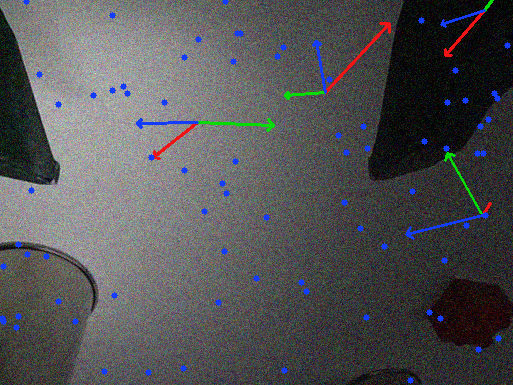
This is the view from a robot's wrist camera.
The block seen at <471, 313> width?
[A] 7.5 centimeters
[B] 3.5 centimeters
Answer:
[B]
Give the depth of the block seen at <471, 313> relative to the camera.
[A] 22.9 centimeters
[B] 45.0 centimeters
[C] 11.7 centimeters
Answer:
[A]
